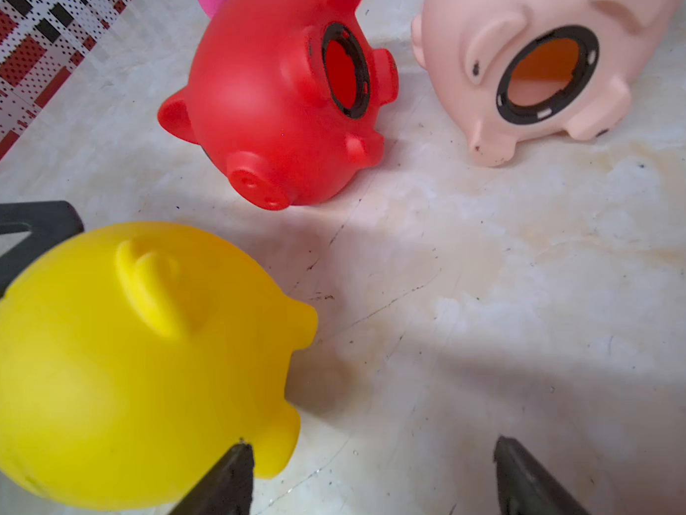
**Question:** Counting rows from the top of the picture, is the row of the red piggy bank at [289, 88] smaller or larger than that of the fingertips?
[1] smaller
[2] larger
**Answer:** 1

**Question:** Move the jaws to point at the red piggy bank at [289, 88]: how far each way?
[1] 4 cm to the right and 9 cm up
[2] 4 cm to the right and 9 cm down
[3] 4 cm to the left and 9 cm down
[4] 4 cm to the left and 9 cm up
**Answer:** 4

